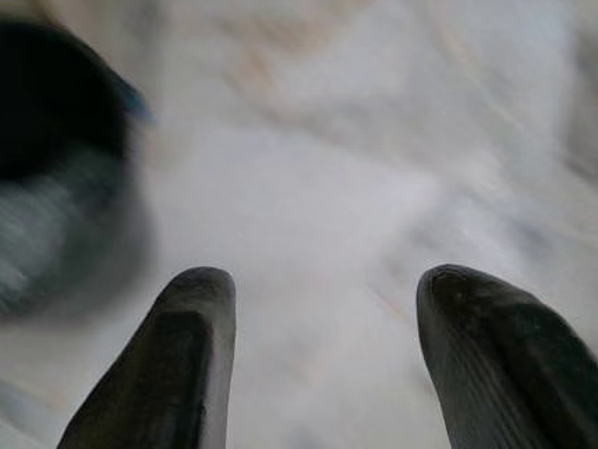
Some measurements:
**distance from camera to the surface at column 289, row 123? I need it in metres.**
approx. 0.80m

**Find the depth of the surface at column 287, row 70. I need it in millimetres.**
approx. 822mm

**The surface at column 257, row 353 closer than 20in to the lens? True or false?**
false

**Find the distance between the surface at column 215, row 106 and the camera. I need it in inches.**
approx. 32in

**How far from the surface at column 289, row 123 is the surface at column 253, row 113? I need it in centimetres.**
approx. 5cm

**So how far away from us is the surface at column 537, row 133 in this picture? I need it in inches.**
approx. 33in

